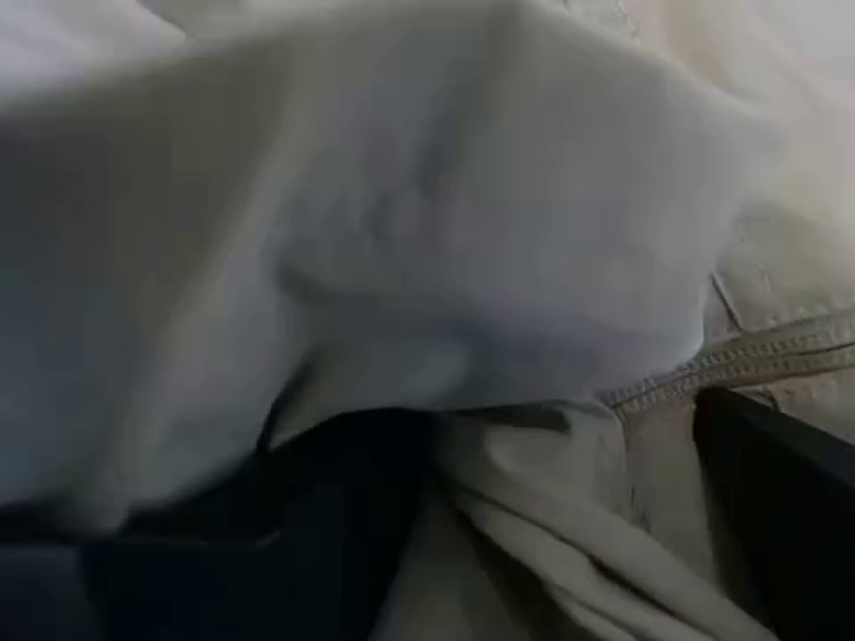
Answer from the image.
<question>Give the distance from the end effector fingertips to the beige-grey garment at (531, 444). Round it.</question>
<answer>2 cm</answer>
